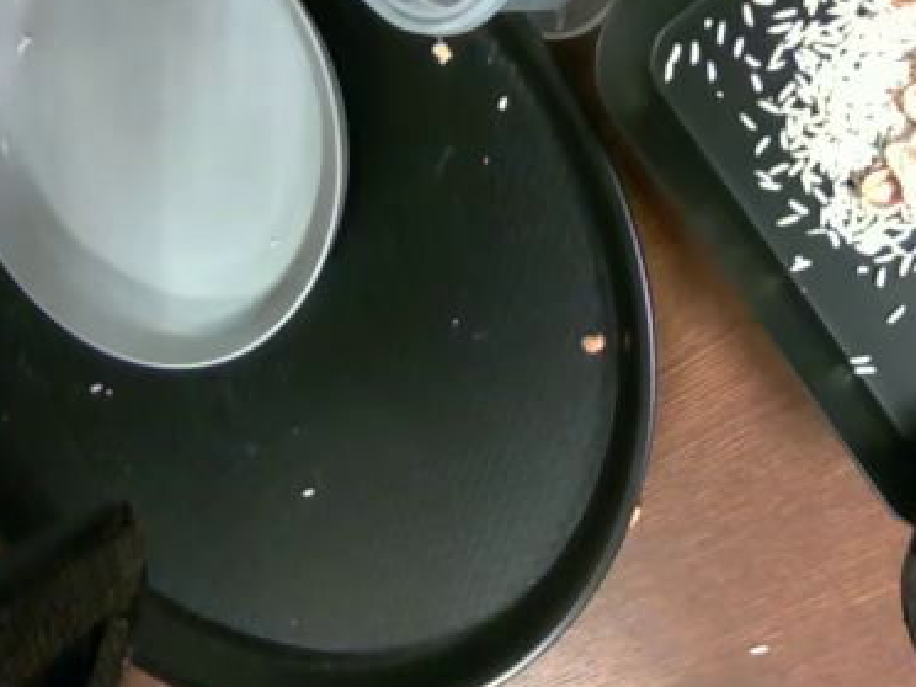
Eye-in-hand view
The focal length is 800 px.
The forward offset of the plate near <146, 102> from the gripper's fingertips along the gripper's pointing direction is 24.3 cm.
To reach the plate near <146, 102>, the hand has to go left.
